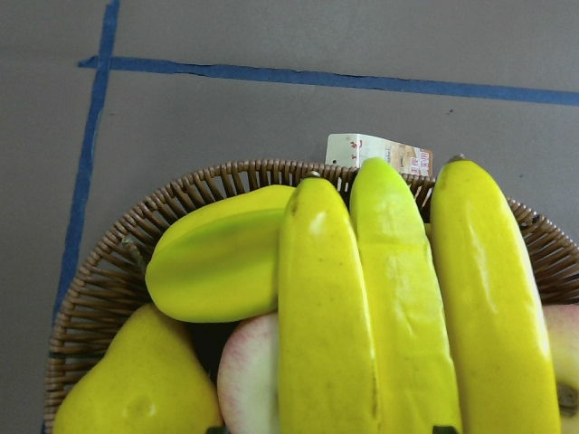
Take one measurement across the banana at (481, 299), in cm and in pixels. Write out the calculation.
Actual size ≈ 3.8 cm
Opposite edges: (445, 306), (537, 290)
Size in pixels = sqrt((537 - 445)^2 + (306 - 290)^2) = 93 px
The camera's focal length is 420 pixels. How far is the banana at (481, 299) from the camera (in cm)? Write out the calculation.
Depth = focal length * actual size / size in pixels = 420 * 3.8 / 93 = 17.2 cm
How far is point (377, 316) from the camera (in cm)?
16.1
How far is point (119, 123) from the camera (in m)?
0.28
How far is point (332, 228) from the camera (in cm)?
16.9
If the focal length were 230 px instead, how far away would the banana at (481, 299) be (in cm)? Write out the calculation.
Depth = focal length * actual size / size in pixels = 230 * 3.8 / 93 = 9.4 cm
